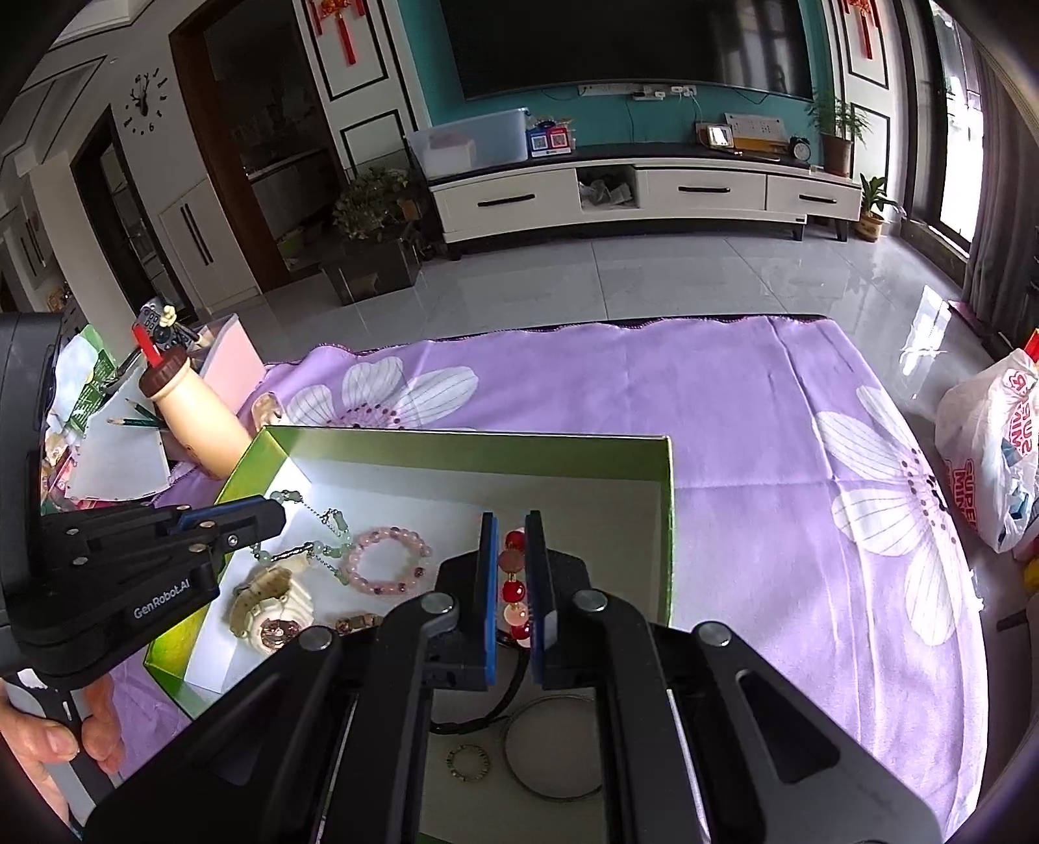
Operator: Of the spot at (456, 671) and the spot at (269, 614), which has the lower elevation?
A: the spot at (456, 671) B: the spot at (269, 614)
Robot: B
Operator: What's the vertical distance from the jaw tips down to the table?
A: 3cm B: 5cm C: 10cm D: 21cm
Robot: C
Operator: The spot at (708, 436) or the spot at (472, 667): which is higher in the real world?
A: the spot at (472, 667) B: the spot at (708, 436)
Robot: A
